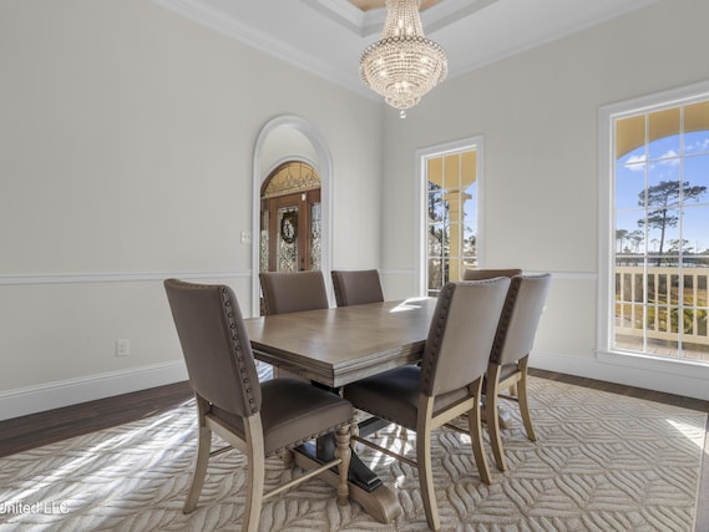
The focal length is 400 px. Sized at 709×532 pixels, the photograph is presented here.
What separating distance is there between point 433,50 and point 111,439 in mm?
3005

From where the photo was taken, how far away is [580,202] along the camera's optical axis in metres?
3.50

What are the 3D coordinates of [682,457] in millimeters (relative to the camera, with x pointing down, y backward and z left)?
(1001, -2065, -1711)

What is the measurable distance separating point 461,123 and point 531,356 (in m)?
2.52

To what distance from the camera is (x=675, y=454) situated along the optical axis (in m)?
2.10

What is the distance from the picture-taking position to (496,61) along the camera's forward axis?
4019 mm

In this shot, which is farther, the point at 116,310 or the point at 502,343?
the point at 116,310

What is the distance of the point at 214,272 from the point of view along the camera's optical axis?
11.6ft

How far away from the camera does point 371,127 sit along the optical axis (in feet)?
16.4

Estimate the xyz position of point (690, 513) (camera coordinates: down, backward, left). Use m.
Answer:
(1.01, -1.61, -1.37)

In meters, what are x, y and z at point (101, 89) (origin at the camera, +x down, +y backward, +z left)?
(-1.27, -2.88, 1.81)

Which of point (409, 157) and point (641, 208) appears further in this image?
point (409, 157)

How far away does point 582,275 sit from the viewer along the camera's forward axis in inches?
138

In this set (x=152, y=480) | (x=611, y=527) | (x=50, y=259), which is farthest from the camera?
(x=50, y=259)

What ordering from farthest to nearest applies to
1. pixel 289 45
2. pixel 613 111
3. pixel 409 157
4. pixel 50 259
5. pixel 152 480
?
1. pixel 409 157
2. pixel 289 45
3. pixel 613 111
4. pixel 50 259
5. pixel 152 480

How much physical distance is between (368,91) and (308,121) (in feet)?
3.41

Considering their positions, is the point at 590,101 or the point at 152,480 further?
the point at 590,101

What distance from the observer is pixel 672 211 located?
10.4ft

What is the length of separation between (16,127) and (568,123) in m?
4.21

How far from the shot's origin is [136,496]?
1.75 meters

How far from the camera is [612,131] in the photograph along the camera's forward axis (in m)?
3.36

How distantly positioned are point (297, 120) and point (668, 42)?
10.5 ft

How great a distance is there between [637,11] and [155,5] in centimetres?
383
